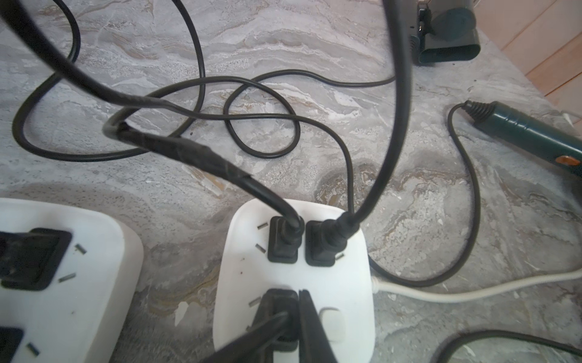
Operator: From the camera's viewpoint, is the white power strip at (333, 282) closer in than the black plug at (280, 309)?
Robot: no
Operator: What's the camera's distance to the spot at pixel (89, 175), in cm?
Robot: 15.1 cm
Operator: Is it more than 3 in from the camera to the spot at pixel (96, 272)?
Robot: yes
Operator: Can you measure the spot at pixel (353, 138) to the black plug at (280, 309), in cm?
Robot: 18.2 cm
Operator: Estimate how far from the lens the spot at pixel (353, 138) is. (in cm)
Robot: 22.1 cm
